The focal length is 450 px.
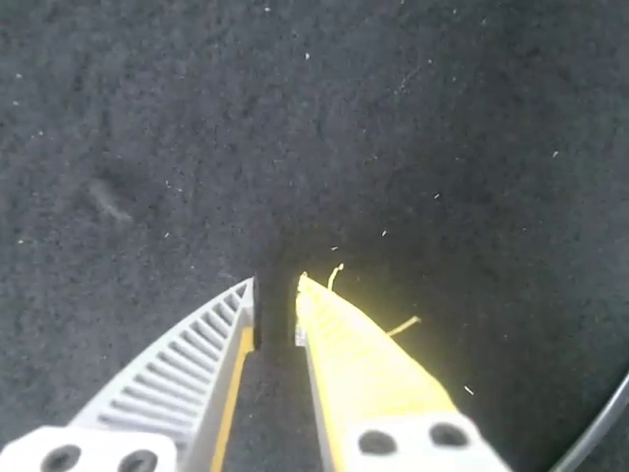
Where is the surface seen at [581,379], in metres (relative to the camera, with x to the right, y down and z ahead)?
(0.089, 0.047, 0.143)

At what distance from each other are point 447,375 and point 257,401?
0.196 feet

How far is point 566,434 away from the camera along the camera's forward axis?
0.470 feet

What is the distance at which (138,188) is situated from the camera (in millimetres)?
134

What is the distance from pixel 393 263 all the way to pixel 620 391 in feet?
0.280

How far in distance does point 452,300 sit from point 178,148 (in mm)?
96

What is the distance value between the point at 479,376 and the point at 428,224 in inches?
1.98

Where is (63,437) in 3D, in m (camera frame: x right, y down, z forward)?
(-0.037, 0.032, 0.070)

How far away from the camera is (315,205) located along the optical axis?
0.137 meters

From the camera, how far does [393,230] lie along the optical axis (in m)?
0.139

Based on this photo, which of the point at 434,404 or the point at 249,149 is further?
the point at 249,149

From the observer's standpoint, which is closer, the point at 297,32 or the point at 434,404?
the point at 434,404

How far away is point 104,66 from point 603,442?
0.641 ft

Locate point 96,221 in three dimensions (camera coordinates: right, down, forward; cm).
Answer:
(-6.1, -0.3, 13.4)

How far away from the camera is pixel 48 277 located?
0.133 m

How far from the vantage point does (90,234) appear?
5.26 inches

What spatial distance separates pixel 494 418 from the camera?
0.464 feet

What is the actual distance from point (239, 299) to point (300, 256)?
3.0 cm

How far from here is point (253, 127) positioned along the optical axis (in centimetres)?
13.5

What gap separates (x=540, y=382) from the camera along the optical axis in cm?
14.2
